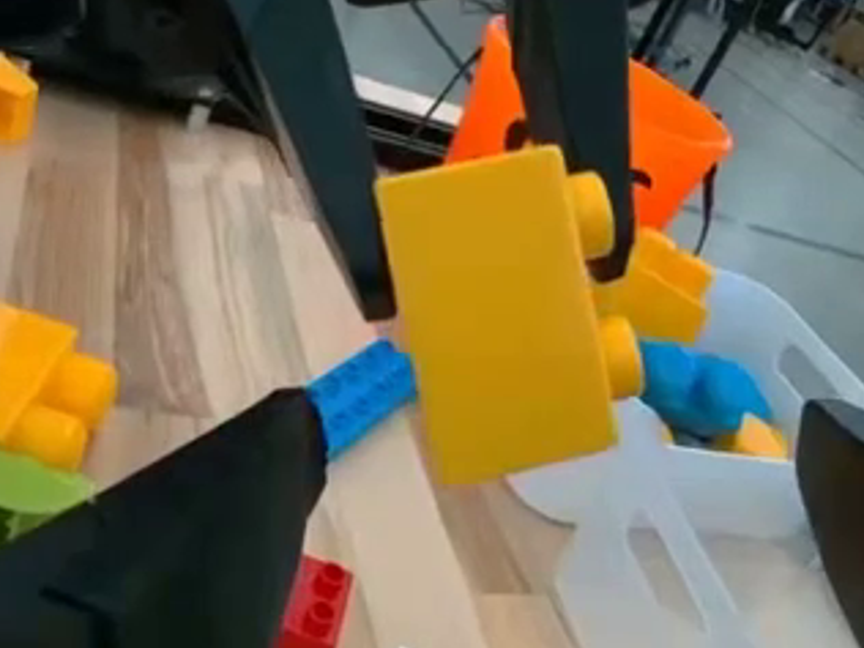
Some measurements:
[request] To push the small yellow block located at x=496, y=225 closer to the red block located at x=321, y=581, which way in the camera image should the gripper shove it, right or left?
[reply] left
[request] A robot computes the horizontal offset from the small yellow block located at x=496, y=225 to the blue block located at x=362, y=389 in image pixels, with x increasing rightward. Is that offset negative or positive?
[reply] negative
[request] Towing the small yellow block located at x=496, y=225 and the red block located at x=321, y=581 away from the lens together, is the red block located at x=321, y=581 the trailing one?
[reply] no
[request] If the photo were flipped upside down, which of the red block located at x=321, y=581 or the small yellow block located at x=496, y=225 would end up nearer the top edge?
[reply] the red block
